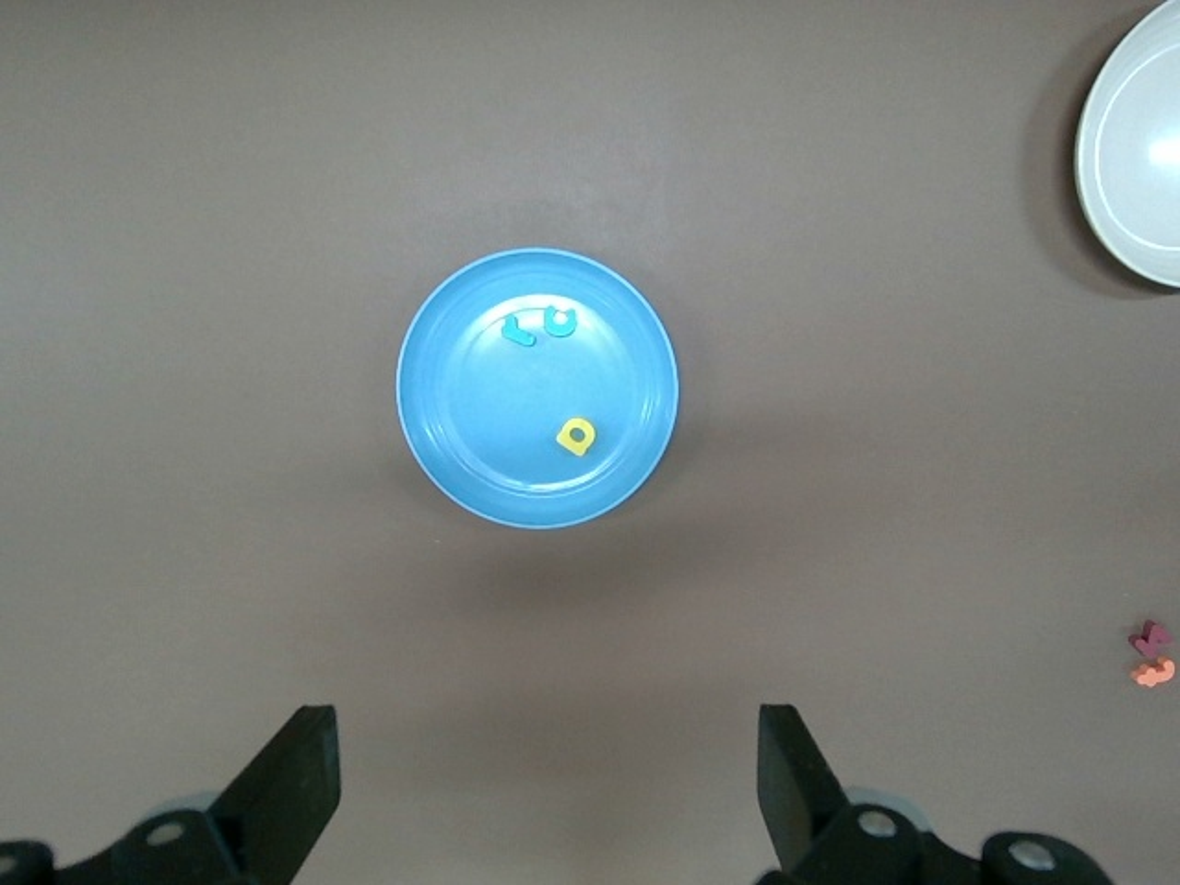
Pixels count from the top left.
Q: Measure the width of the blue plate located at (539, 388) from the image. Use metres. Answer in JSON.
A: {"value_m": 0.195}
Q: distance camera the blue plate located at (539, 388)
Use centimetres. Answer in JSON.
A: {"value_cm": 51.4}
